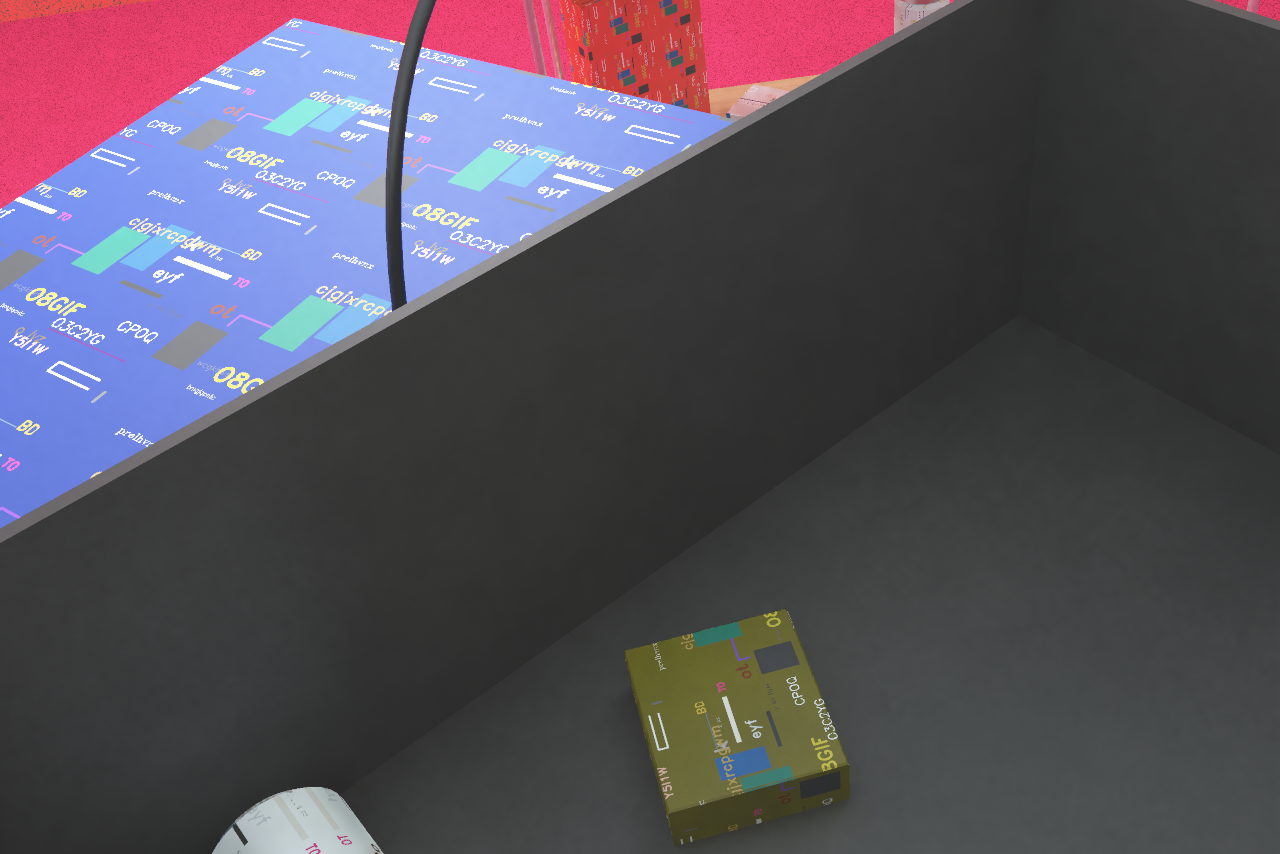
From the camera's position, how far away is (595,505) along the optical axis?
0.61m

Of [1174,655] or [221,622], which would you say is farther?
[1174,655]

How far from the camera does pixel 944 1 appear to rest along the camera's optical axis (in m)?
1.58

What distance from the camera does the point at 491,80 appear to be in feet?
3.49

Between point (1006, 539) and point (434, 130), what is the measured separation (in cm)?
56.9

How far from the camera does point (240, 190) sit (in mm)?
989

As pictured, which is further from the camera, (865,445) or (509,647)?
(865,445)

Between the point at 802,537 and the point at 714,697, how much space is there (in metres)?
0.12

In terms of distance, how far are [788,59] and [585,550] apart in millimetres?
1850

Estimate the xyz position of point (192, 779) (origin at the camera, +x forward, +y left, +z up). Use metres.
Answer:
(0.534, 0.179, -0.141)

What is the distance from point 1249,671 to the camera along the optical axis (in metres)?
0.59

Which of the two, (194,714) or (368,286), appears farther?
(368,286)

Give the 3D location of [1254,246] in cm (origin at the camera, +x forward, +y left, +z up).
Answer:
(62.1, -28.6, 8.4)

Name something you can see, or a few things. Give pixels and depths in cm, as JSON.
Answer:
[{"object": "box", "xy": [736, 727], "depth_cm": 56.5}]

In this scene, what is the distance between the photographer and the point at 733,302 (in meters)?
0.60

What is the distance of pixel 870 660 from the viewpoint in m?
0.61

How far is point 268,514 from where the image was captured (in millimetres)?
492

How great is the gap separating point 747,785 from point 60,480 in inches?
18.26
